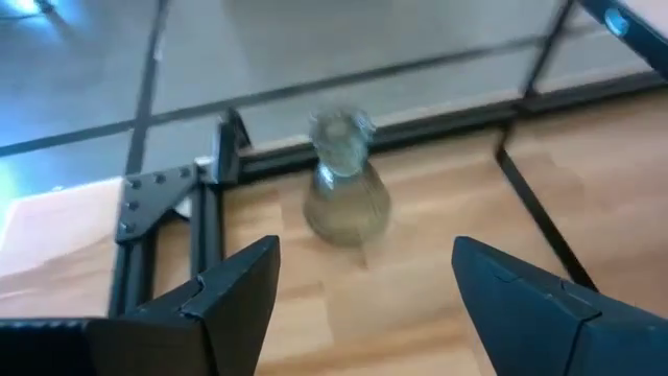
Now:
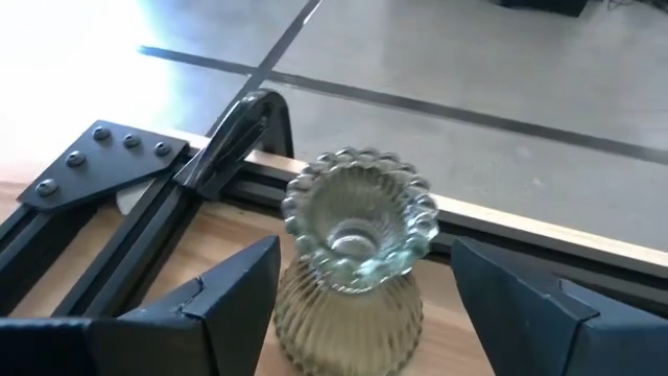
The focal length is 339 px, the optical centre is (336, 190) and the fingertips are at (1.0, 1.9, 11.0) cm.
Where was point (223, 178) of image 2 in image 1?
[234, 167]
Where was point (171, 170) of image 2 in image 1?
[197, 180]
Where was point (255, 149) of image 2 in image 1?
[235, 149]
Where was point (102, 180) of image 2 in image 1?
[158, 206]
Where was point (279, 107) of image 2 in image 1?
[236, 117]
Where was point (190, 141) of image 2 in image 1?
[196, 161]
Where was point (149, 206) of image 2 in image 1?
[201, 205]
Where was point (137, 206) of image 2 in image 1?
[193, 208]
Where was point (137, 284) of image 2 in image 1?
[221, 254]
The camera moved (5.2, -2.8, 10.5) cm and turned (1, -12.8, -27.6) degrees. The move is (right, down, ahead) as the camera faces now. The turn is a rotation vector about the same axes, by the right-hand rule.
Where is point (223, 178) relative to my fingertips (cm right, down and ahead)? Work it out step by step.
Match in image 1: (234, 167)
Lens distortion: small
Without the rotation = (234, 167) rotated by (-1, 12.8, 27.6) degrees = (330, 148)
Parallax in x = 330 − 223 = 107 px
Pixels from centre = 330 − 336 = -6 px
Depth = (focal length × move right − pixels from centre × move ahead) ÷ parallax = (339 × 5.2 − (-6) × 10.5) ÷ 107 = (1762.8 − (-63)) ÷ 107 = 1825.8 ÷ 107 = 17.1 cm
Right of the camera = (x − centre x) × depth ÷ focal length = (223 − 336) × 17.1 ÷ 339 = -5.7 cm
Down from the camera = (y − centre y) × depth ÷ focal length = (178 − 190) × 17.1 ÷ 339 = -0.6 cm
Offset = (right, down, depth) − fingertips = (-5.7, -0.6, 17.1) − (1.0, 1.9, 11.0) = (-6.7, -2.5, 6.1) cm
Between the fingers? no
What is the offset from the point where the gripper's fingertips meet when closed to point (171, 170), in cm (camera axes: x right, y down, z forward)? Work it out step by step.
Match in image 1: (197, 180)
Lens distortion: small
Without the rotation = (197, 180) rotated by (-1, 12.8, 27.6) degrees = (294, 144)
Parallax in x = 294 − 171 = 123 px
Pixels from centre = 294 − 336 = -42 px
Depth = (focal length × move right − pixels from centre × move ahead) ÷ parallax = (339 × 5.2 − (-42) × 10.5) ÷ 123 = (1762.8 − (-441)) ÷ 123 = 2203.8 ÷ 123 = 17.9 cm
Right of the camera = (x − centre x) × depth ÷ focal length = (171 − 336) × 17.9 ÷ 339 = -8.7 cm
Down from the camera = (y − centre y) × depth ÷ focal length = (170 − 190) × 17.9 ÷ 339 = -1.1 cm
Offset = (right, down, depth) − fingertips = (-8.7, -1.1, 17.9) − (1.0, 1.9, 11.0) = (-9.7, -3.0, 6.9) cm
Between the fingers? no
